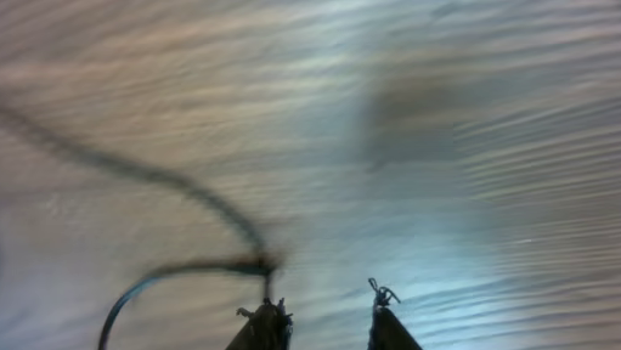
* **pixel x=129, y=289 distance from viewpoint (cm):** 27.4
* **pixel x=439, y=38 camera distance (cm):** 18.0
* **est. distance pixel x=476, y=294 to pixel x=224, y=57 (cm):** 18.9
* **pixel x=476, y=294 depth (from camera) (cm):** 21.6
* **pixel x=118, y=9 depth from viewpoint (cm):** 21.2
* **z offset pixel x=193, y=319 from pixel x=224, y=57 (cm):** 6.2
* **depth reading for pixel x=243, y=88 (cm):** 20.9
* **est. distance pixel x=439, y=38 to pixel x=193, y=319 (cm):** 23.0
